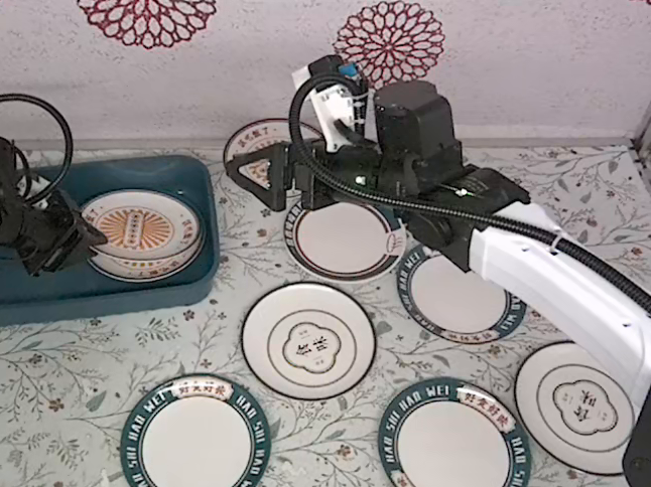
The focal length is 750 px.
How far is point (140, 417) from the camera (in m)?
0.926
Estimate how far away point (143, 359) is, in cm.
99.3
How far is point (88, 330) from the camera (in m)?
1.022
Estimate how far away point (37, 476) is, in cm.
89.2
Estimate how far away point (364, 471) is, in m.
0.897
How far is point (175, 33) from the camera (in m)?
1.134
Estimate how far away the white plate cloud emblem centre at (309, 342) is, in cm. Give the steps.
Endpoints: (239, 342), (379, 342)
Physical size ~ 18.6 cm
Apparent size = 379 - 239 = 140 px
Distance = focal length * physical size / apparent size = 750 * 18.6 / 140 = 99.6 cm
